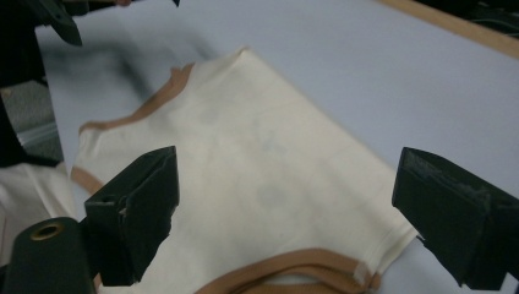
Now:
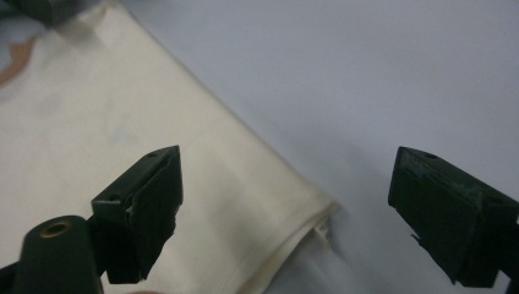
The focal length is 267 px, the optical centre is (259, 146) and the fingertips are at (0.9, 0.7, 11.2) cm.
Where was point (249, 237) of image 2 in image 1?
[384, 224]
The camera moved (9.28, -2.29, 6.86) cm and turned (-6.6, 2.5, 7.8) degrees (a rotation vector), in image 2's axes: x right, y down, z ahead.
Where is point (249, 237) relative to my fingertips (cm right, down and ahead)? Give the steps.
Same point in image 1: (384, 224)
Lens distortion: small
Without the rotation = (384, 224) rotated by (6.6, -2.5, -7.8) degrees = (374, 174)
Parallax in x = 374 - 249 = 125 px
Pixels from centre = 374 - 259 = 115 px
Depth = (focal length * move right - pixels from centre * move ahead) / parallax = (267 * 9.28 - 115 * 6.86) / 125 = (2477.76 - 788.9) / 125 = 1688.86 / 125 = 13.5 cm
Right of the camera = (x - centre x) * depth / focal length = (249 - 259) * 13.5 / 267 = -0.5 cm
Down from the camera = (y - centre y) * depth / focal length = (237 - 146) * 13.5 / 267 = 4.6 cm
From the fingertips = (right, down, depth) - fingertips = (-0.5, 4.6, 13.5) - (0.9, 0.7, 11.2) = (-1.4, 3.9, 2.3) cm
Between the fingers? no
